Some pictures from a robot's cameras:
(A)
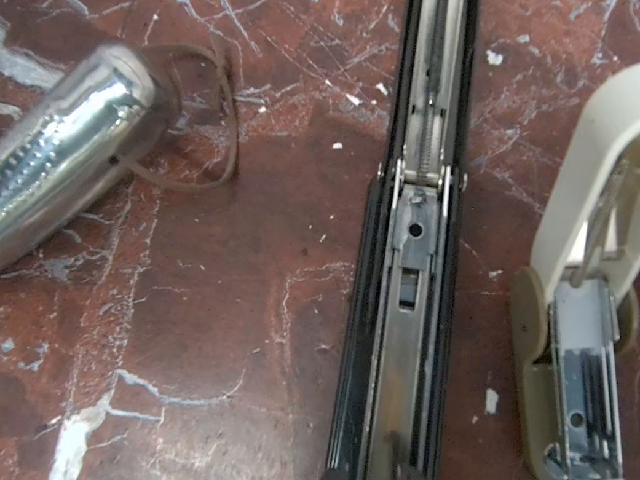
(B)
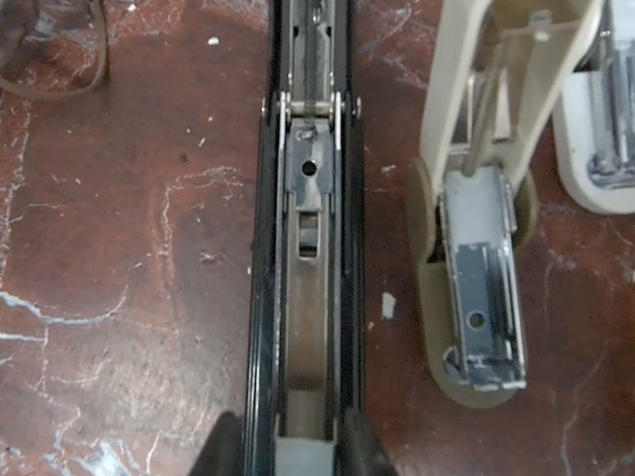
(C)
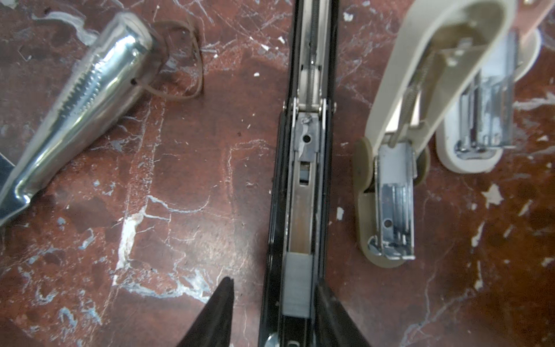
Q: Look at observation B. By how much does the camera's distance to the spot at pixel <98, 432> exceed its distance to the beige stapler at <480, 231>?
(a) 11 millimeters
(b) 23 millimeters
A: (b)
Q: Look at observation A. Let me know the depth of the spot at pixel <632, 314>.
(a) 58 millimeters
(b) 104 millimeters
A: (b)
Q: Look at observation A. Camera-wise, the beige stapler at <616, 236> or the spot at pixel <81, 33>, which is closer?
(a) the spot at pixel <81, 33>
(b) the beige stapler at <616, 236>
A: (b)
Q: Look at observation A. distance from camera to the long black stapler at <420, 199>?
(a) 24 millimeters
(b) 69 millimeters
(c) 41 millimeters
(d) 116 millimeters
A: (d)
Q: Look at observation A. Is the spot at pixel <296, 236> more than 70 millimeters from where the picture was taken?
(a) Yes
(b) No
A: (a)
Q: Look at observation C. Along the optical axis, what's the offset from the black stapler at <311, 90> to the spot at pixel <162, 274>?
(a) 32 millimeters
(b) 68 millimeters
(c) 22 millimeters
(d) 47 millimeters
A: (a)
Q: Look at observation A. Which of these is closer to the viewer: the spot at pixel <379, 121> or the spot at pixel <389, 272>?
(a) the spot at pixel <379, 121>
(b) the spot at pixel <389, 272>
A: (b)
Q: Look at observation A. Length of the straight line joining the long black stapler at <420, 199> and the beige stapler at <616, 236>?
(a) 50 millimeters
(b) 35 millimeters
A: (a)
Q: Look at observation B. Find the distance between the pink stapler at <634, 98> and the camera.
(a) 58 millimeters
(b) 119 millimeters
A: (b)
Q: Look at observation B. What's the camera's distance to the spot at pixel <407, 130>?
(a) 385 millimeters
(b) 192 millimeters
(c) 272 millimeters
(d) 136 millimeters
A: (d)
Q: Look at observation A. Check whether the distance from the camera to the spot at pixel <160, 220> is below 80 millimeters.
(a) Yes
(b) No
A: (b)
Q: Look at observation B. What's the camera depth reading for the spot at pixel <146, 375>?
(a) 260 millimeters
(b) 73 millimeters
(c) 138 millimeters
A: (c)
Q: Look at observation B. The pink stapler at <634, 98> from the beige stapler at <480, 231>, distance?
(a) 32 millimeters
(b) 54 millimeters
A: (b)
